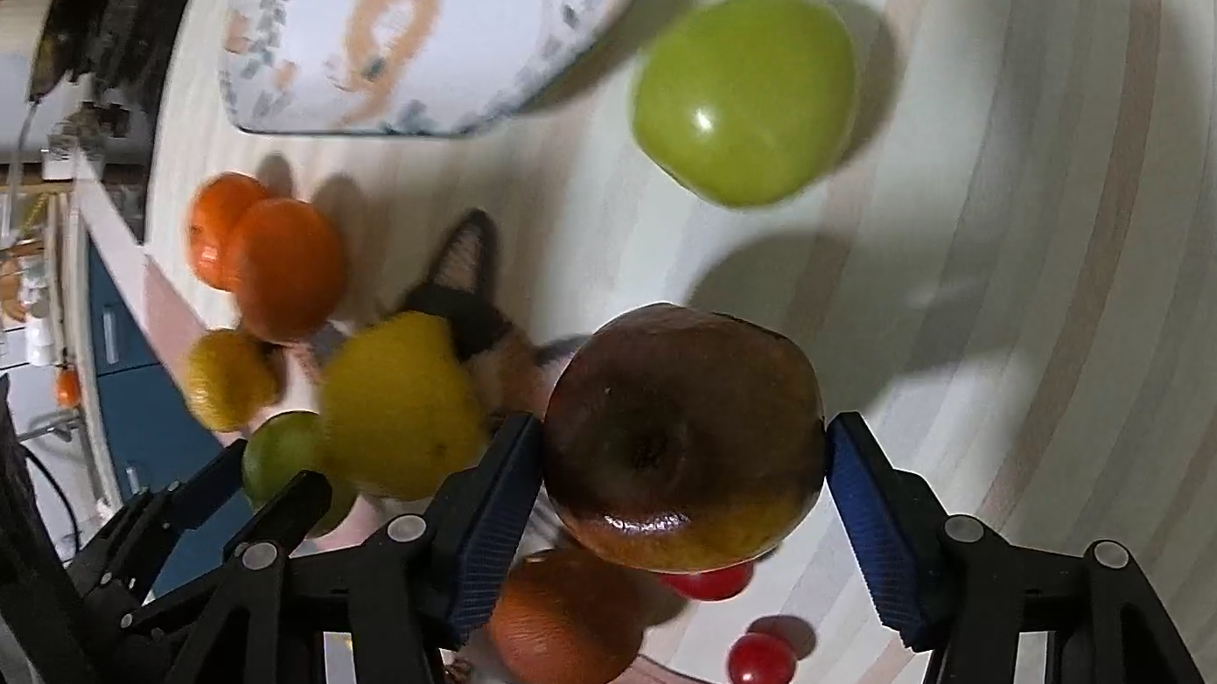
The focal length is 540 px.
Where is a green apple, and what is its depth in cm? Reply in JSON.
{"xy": [747, 92], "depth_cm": 10.4}
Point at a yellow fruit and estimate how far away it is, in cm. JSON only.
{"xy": [402, 415], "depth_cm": 14.7}
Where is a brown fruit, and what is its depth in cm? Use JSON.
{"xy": [684, 455], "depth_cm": 9.1}
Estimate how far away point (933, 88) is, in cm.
13.3
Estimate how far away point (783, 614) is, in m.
0.158
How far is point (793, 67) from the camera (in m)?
0.101
